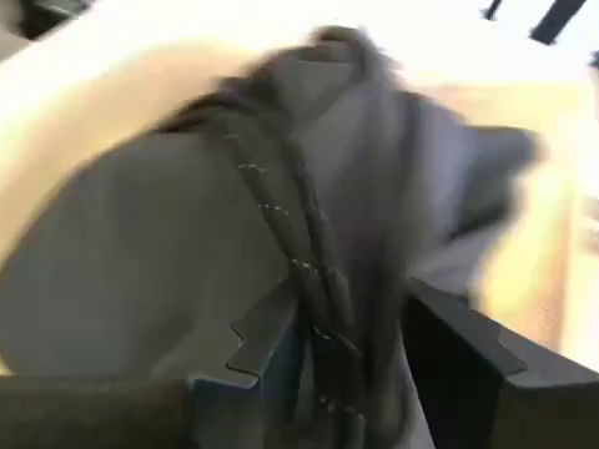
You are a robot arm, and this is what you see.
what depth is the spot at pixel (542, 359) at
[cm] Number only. 6.1
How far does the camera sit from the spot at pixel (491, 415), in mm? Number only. 60
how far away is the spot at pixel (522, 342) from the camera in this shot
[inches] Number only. 2.6
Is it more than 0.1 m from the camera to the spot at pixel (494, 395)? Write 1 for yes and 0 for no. 0
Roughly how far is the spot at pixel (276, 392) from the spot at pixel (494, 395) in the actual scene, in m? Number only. 0.034
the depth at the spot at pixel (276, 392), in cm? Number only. 6.6
